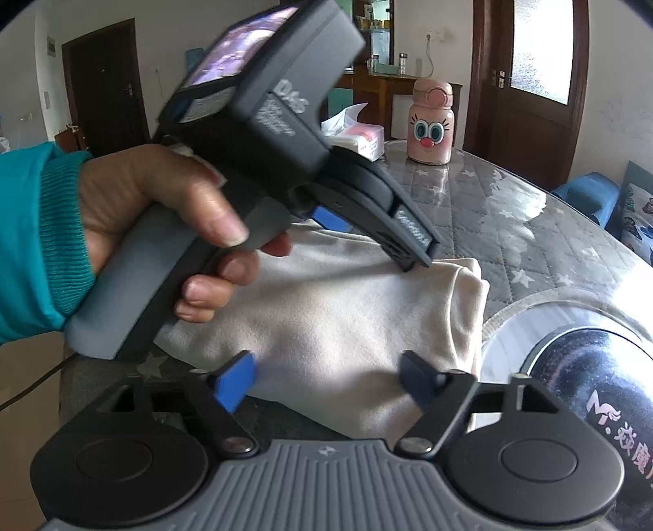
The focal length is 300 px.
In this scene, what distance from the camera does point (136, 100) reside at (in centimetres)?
292.5

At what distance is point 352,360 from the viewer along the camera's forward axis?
15.9cm

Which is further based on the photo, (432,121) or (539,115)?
(539,115)

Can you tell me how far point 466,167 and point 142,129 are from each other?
4.343 meters

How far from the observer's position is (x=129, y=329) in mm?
113

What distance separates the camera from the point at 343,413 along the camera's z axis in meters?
0.140

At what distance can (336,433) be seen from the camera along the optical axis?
0.495 feet

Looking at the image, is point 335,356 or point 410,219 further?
point 335,356

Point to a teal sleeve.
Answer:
[65,235]

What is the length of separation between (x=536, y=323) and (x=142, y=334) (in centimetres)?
27.2

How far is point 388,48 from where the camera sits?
2.153m

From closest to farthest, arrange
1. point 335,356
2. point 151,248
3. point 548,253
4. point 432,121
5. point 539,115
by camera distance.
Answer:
point 151,248 → point 335,356 → point 548,253 → point 432,121 → point 539,115

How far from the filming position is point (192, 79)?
10.5cm

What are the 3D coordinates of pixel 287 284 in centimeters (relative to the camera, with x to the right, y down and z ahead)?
(-2.6, 0.0, 20.5)

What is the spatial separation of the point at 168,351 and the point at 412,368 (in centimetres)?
14.9

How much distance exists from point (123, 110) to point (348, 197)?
4.538 metres

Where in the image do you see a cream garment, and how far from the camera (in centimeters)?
(326, 318), 17.9 centimeters

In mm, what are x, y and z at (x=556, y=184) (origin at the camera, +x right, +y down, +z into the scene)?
(1483, -637, 1455)

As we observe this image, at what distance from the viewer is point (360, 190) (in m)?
0.117
